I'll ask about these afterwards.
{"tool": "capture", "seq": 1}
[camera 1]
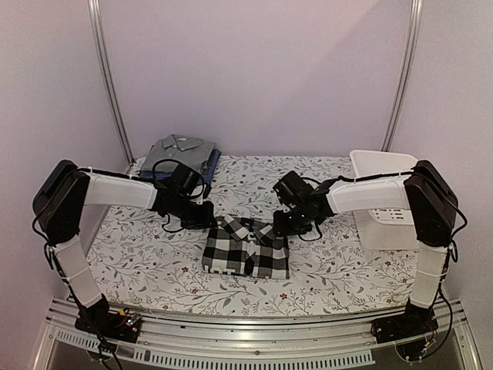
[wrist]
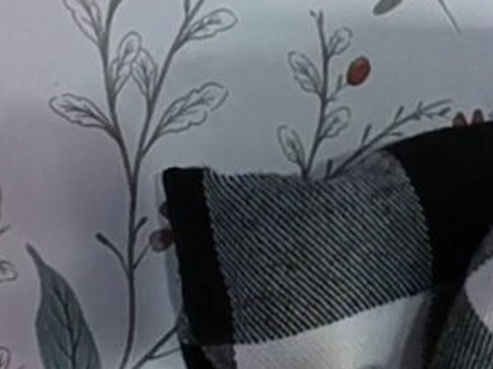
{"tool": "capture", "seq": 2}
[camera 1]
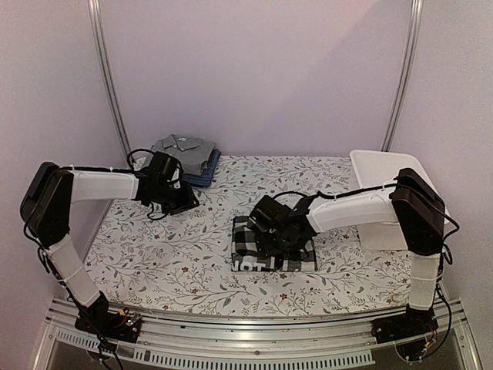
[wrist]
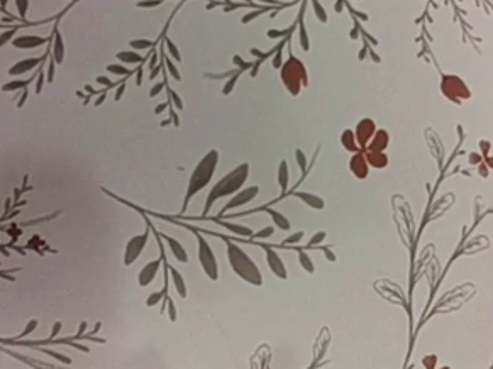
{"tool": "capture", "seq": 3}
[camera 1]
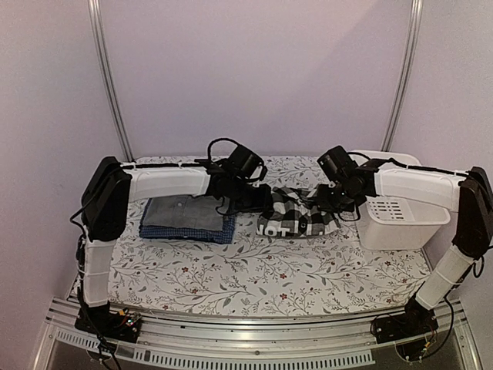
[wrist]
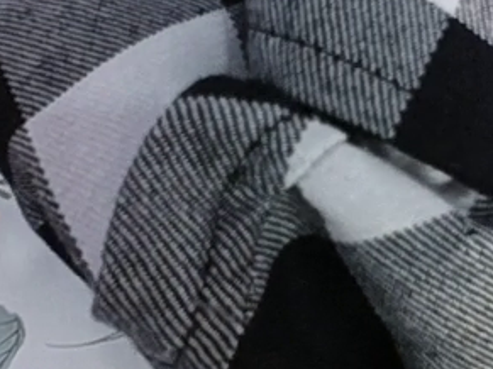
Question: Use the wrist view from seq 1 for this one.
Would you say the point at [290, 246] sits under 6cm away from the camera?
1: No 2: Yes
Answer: 1

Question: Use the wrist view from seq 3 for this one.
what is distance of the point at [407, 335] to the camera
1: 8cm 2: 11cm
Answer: 1

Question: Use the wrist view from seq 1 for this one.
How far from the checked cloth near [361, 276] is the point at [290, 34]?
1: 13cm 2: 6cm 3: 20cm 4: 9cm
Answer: 2

